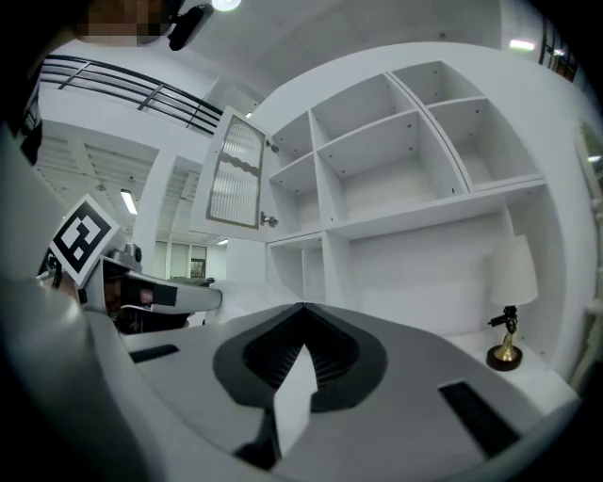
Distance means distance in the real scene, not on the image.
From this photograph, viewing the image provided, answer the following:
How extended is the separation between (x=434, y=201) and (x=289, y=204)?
637 millimetres

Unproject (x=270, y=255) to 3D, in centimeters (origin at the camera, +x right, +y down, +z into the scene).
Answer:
(-13.9, 7.3, 58.2)

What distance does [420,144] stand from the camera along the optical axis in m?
0.378

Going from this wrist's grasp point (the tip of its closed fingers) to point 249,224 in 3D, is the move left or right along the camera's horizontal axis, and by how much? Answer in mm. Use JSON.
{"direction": "left", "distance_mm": 208}

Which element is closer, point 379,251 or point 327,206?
point 327,206

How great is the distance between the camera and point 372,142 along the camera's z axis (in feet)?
1.425

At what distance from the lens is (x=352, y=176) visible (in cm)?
64.1

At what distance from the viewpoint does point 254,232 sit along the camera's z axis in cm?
54.5

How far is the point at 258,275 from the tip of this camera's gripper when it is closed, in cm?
105.3

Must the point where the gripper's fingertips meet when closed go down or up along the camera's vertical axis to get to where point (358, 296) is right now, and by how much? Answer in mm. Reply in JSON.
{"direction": "down", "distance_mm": 195}

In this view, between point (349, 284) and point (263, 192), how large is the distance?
0.537 m

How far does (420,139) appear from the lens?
35.7 cm

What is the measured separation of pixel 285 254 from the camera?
65.4 centimetres

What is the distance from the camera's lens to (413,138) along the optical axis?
1.259 feet

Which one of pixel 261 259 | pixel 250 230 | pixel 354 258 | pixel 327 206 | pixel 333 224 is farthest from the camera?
pixel 261 259

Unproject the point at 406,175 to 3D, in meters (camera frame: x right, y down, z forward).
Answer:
(0.423, -0.260, 0.489)

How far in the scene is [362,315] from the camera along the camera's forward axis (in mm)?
82

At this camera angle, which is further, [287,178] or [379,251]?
[287,178]

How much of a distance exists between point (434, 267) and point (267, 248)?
2.153ft

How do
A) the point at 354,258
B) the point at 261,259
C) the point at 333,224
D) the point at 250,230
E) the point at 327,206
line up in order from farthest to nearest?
the point at 261,259 > the point at 354,258 > the point at 250,230 > the point at 327,206 > the point at 333,224

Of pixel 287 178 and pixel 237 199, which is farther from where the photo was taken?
pixel 287 178

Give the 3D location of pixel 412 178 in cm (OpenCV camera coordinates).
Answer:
(43.9, -24.4, 47.4)

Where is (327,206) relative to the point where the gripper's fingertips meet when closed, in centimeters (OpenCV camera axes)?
(8.5, -16.0, 36.5)

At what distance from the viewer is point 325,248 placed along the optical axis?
0.426m

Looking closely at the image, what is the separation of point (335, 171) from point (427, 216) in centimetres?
43.0

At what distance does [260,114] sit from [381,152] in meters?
2.083

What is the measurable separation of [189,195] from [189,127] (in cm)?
115.3
